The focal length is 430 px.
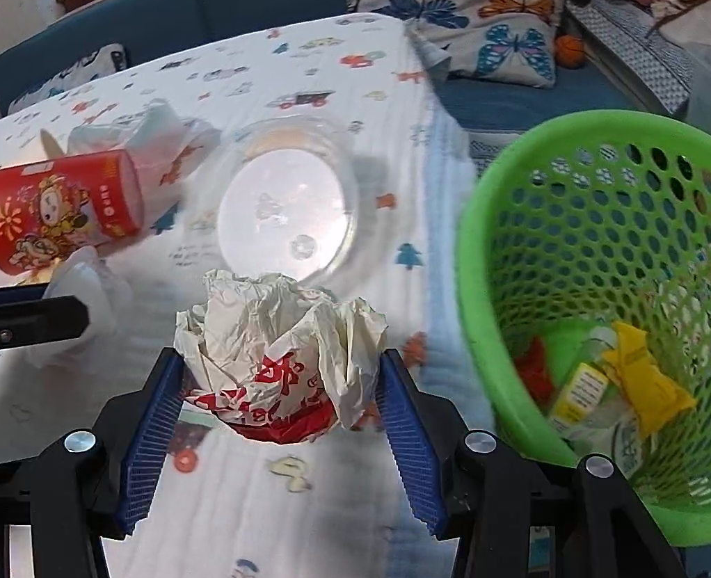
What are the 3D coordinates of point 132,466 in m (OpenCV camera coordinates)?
(-0.041, 0.036, 0.070)

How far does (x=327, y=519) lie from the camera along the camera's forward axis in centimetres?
14.3

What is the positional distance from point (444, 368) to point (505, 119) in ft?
2.551

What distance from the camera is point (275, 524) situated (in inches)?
5.65

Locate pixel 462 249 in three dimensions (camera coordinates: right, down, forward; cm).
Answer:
(5.4, -1.9, 20.9)

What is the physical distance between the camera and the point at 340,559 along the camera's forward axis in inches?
5.25

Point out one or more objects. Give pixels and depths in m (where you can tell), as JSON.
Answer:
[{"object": "crumpled wrapper", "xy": [276, 356], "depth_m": 0.101}, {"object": "green basket", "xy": [492, 301]}, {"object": "blue sofa", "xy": [206, 2], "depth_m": 1.022}]

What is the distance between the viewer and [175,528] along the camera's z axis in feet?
0.471

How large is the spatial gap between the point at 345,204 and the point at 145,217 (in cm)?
14.9

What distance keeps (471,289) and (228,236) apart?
5.03 inches

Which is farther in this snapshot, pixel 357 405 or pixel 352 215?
pixel 352 215

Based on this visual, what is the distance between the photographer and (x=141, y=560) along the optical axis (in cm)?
13.4

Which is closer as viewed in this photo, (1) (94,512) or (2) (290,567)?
(1) (94,512)

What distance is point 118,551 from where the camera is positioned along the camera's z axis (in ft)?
0.446

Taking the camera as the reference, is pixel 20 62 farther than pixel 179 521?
Yes

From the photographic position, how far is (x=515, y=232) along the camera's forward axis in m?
0.275

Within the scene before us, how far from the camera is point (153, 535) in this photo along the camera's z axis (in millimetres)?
141

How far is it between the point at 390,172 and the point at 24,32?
1835 millimetres
